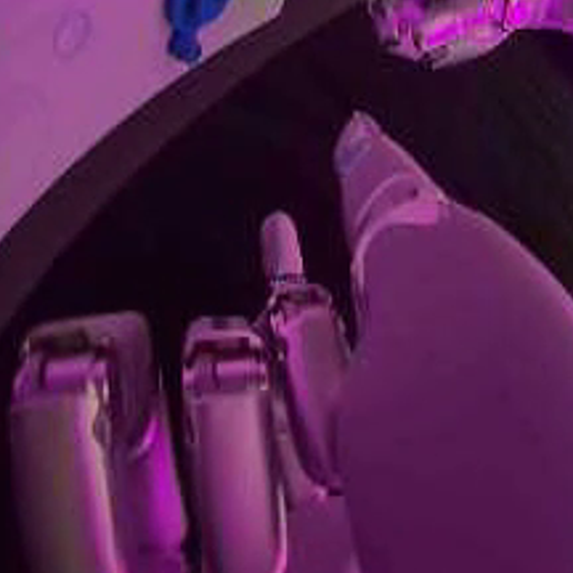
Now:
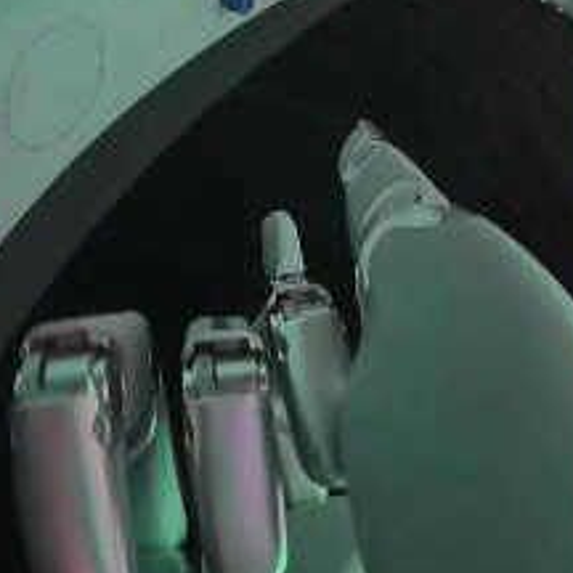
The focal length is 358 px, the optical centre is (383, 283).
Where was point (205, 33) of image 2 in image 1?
[153, 82]
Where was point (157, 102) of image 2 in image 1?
[108, 149]
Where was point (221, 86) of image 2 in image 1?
[174, 127]
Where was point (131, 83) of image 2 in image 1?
[79, 138]
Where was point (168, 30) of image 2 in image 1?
[114, 85]
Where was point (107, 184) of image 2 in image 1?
[61, 229]
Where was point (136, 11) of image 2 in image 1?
[80, 72]
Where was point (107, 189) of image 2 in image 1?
[61, 234]
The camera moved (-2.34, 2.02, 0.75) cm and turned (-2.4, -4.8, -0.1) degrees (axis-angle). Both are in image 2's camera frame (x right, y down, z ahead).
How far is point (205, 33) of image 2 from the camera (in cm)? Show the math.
Same point in image 1: (153, 82)
Lens distortion: too large to triangulate
Depth by eye ≈ 24.3 cm
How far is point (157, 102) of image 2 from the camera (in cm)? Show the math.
Same point in image 1: (108, 149)
Lens distortion: too large to triangulate
Depth by eye ≈ 26.0 cm
